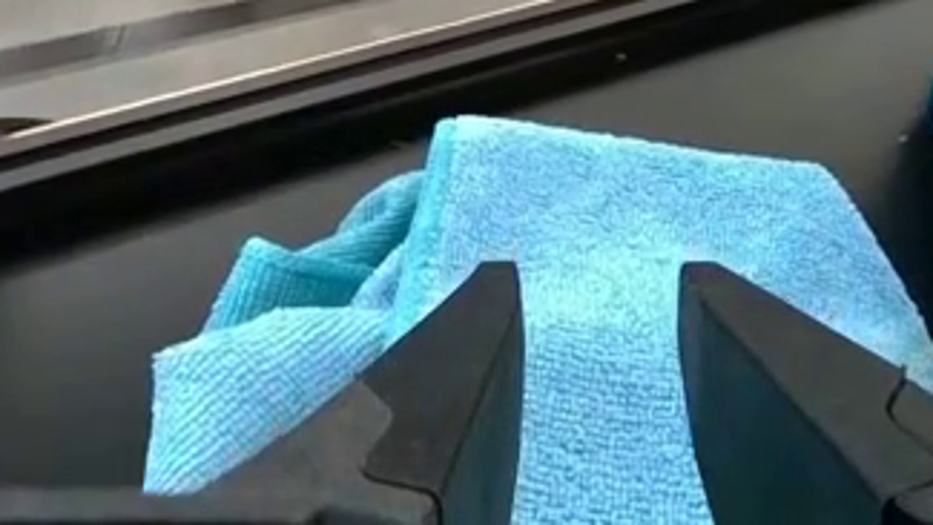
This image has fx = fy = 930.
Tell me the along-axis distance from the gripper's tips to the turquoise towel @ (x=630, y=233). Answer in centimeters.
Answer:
11.0 cm
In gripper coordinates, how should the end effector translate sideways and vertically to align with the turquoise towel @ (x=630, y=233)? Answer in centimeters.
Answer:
right 1.7 cm, down 4.5 cm
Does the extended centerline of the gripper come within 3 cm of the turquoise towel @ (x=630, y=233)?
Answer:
no
